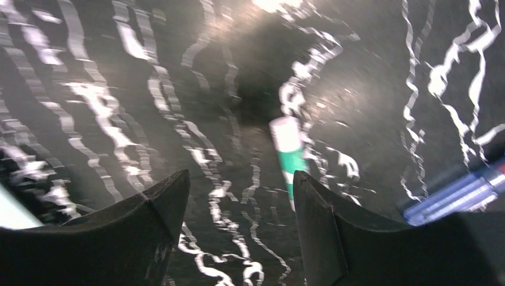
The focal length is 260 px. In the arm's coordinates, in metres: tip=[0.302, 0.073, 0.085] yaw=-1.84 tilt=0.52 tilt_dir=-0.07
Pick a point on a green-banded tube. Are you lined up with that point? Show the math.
Green-banded tube: at (287, 143)
Going straight down, the gripper lands at: (251, 136)
Offset right in the picture ≈ 0.029 m
Offset up in the picture ≈ 0.000 m
Picture right, in the arm's axes = (cos(yaw), sin(yaw)) = (cos(-1.84), sin(-1.84)) = (-0.266, -0.964)
Picture up, in the arm's axes = (-sin(yaw), cos(yaw)) = (0.964, -0.266)
Move = offset right × picture right + offset up × picture up = 0.029 × (-0.266, -0.964) + 0.000 × (0.964, -0.266) = (-0.008, -0.028) m
Target = tip + move = (0.302, 0.073) + (-0.008, -0.028) = (0.294, 0.045) m
Length of the move = √((-0.008)² + (-0.028)²) = 0.029 m
Lined up (within 0.02 m)? 0.029 ≥ 0.02, so no
